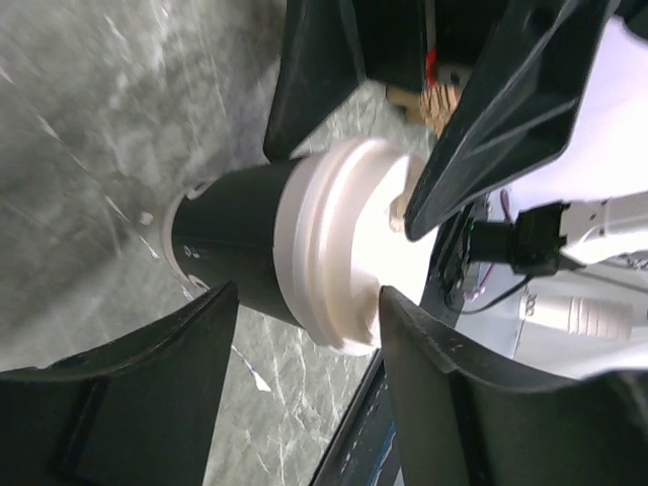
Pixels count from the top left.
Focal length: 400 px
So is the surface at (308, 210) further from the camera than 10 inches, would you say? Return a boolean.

False

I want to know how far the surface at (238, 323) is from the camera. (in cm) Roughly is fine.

That's 25 centimetres.

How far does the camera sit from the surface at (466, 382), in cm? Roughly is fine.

6 centimetres or so.

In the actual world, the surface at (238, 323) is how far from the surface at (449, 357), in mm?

Somewhere around 192 millimetres.

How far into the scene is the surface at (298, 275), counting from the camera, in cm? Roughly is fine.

It's about 14 centimetres away.

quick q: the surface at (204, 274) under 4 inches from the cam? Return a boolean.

False

